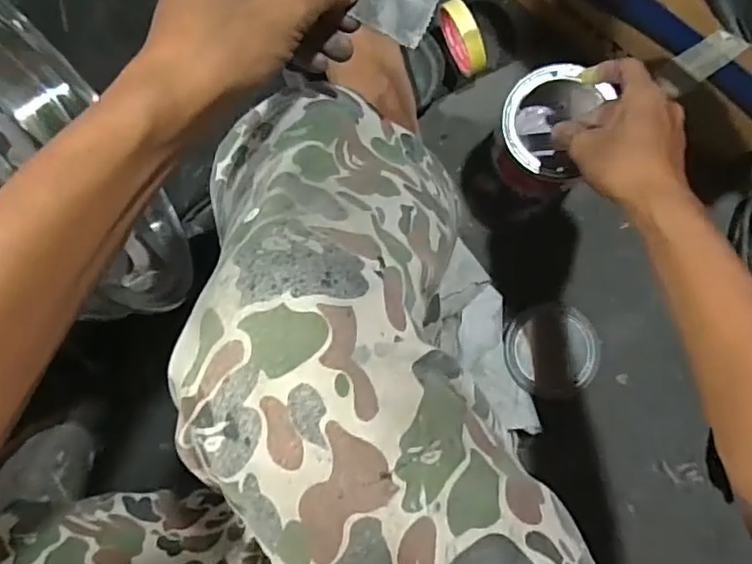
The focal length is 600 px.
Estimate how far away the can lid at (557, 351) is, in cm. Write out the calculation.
Opposite edges: (503, 351), (600, 351)
Real size ≈ 10.2 cm
Size in the image = 600 − 503 = 97 px
Distance from the camera = focal length × real size ÷ size in the image = 600 × 10.2 ÷ 97 = 63.1 cm
